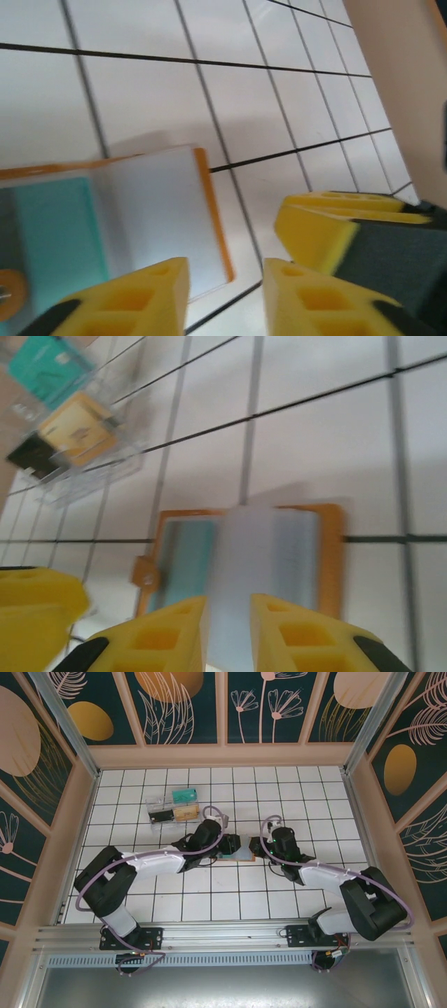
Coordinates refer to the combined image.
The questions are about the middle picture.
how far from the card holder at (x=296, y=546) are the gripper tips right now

Around 0.08 m

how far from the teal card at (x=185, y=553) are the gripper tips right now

Around 0.12 m

